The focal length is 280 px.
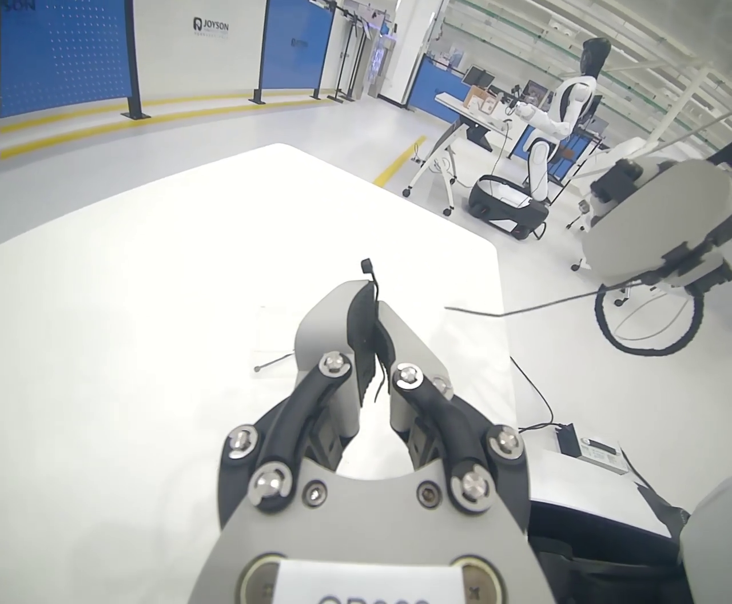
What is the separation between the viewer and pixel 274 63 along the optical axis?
2.703 meters

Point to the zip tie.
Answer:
[366,266]

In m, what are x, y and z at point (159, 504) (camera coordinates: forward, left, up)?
(0.171, 0.144, -0.135)

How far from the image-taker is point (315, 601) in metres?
0.046

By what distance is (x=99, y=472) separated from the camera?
17.0 centimetres

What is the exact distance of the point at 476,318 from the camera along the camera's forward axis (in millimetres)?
435

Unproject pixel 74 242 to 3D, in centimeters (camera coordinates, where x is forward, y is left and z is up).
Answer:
(28.1, 33.1, 6.6)

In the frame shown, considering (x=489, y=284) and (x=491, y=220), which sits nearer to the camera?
(x=489, y=284)

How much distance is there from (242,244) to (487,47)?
650.0cm

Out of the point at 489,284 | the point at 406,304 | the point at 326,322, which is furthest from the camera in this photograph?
the point at 489,284

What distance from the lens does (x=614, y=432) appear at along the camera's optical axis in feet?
4.159

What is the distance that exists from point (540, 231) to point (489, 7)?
4502 mm

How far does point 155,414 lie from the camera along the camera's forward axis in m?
0.205

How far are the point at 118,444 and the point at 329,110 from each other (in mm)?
4164

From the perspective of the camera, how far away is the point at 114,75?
155.4cm

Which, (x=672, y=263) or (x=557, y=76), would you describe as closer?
(x=672, y=263)

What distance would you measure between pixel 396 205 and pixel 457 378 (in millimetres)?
441

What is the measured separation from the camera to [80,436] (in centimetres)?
17.9
